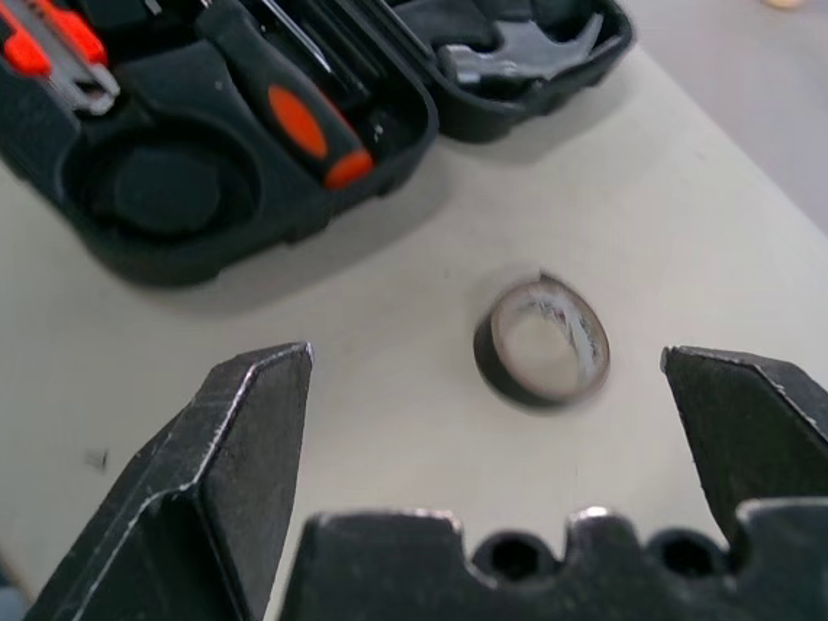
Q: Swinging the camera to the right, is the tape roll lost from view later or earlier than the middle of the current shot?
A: Later
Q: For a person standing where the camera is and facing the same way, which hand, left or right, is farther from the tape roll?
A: Left
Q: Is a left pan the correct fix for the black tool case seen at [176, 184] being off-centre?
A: Yes
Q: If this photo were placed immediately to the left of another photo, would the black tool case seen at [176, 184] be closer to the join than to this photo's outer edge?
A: No
